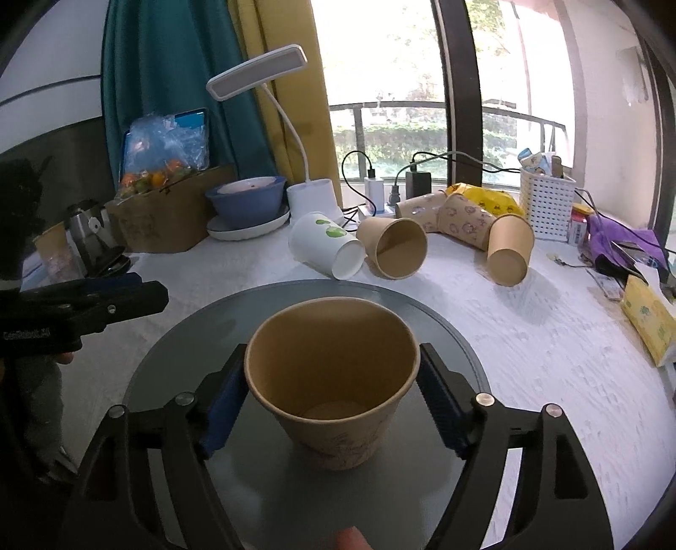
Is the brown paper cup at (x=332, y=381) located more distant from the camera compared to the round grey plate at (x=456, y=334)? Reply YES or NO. NO
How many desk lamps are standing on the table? There is one desk lamp on the table.
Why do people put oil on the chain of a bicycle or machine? Oil reduces friction between the moving links, so the chain runs smoothly and wears out more slowly.
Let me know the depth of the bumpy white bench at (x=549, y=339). Measured from the camera, the bumpy white bench at (x=549, y=339) is 179 mm away.
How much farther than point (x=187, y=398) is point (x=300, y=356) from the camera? From the viewpoint, point (x=300, y=356) is farther than point (x=187, y=398) by approximately 64 mm.
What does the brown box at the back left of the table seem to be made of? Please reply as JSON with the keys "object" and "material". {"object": "brown box", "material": "cardboard"}
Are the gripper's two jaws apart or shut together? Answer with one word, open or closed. Open
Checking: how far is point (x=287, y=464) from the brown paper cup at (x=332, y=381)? The distance from point (x=287, y=464) to the brown paper cup at (x=332, y=381) is 65 mm.
